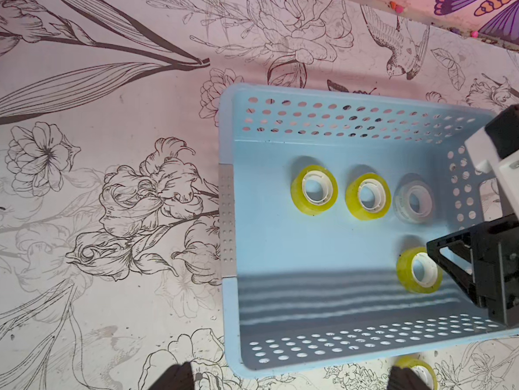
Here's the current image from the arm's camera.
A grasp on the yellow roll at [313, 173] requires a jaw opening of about 0.047m.
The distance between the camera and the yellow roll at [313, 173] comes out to 0.317m.
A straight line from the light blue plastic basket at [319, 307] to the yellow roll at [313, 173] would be 0.131m long.
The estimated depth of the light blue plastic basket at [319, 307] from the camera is 0.307m.
